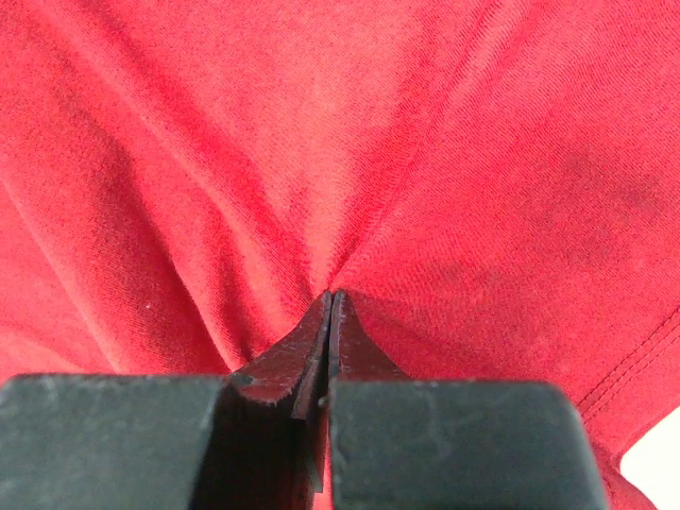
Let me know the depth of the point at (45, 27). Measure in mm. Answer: 125
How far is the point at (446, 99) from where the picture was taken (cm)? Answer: 12.0
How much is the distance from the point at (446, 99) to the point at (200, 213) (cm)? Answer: 8.6
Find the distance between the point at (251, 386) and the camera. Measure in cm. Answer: 7.1
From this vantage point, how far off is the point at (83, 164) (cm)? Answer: 13.5
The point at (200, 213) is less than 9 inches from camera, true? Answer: Yes.
